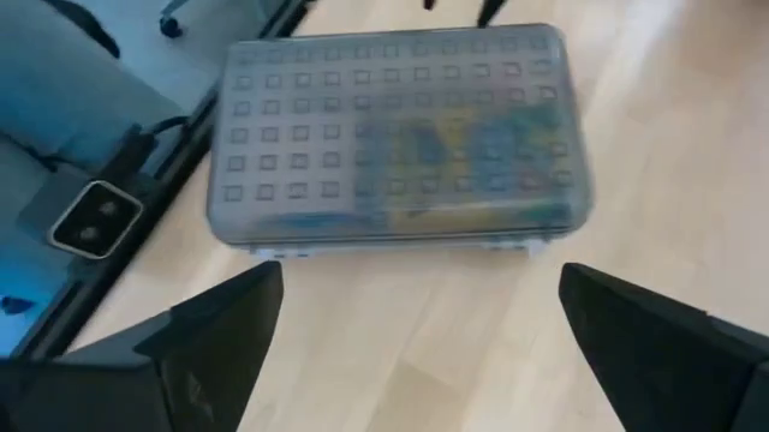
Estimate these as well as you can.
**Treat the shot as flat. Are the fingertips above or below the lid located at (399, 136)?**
The fingertips appear below the lid located at (399, 136) in the shot.

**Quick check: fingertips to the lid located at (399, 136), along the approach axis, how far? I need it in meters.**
0.115 m ahead.

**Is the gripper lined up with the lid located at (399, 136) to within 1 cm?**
Nope.

